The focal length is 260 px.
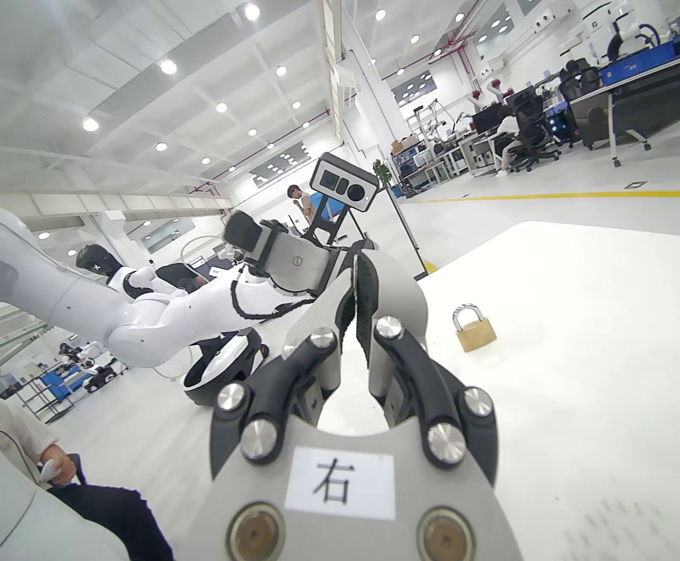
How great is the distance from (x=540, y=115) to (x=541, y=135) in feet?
0.955

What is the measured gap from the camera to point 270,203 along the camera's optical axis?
6446mm

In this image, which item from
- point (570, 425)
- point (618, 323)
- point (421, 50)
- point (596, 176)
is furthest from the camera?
point (421, 50)

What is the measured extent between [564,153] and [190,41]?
5.308 meters

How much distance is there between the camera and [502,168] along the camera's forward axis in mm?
4080

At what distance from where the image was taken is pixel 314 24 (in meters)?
3.785

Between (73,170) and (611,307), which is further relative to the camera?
(73,170)

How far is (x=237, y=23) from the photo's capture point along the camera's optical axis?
3.043 meters

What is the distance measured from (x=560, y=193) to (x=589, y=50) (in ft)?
7.151

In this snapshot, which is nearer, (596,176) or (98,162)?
(596,176)

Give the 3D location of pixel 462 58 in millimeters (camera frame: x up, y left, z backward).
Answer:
(5039, -2941, -5888)

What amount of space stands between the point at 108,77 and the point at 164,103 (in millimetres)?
983

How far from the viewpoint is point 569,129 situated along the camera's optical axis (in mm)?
3567

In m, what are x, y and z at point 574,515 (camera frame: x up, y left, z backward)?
(-0.165, -0.153, -0.140)

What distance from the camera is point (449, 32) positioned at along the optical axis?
5582 millimetres

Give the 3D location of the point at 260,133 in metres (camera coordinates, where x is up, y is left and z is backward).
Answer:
(3.120, 1.916, -5.877)

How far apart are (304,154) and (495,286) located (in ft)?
22.571

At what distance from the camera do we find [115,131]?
3675 mm

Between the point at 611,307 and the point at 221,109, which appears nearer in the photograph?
the point at 611,307

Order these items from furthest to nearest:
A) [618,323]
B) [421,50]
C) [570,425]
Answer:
[421,50]
[618,323]
[570,425]

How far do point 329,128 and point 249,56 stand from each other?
2.906 meters

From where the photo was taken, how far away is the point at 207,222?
636.9 centimetres

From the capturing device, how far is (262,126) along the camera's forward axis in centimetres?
570.0
